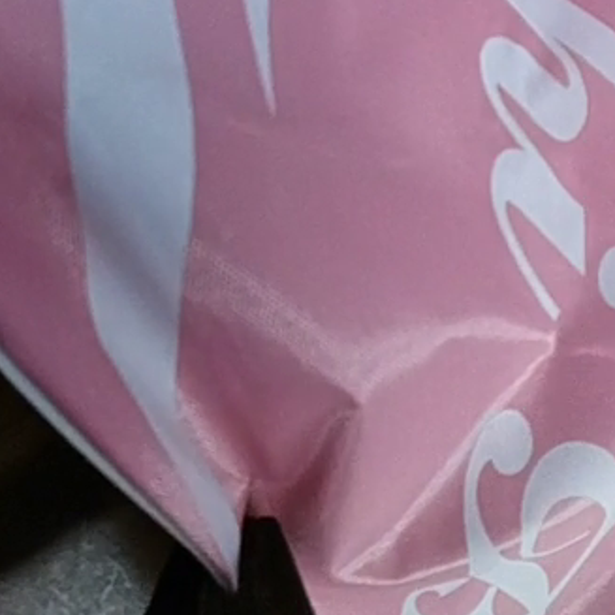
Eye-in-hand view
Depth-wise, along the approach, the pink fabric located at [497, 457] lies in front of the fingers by 1.1 inches.
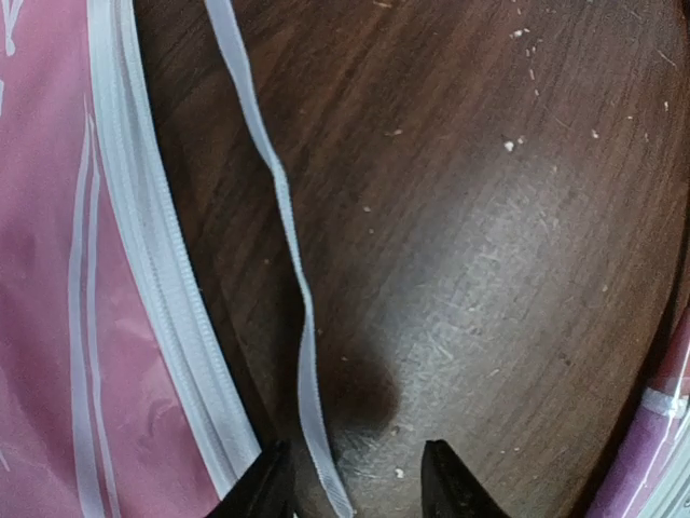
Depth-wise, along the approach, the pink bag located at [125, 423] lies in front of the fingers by 0.2 inches.
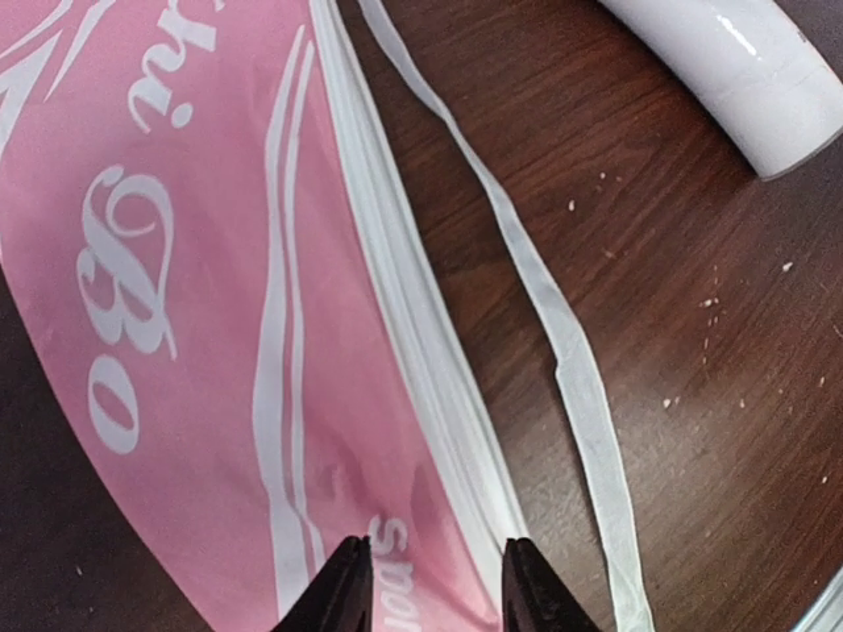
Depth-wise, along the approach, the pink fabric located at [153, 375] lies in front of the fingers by 1.9 inches.
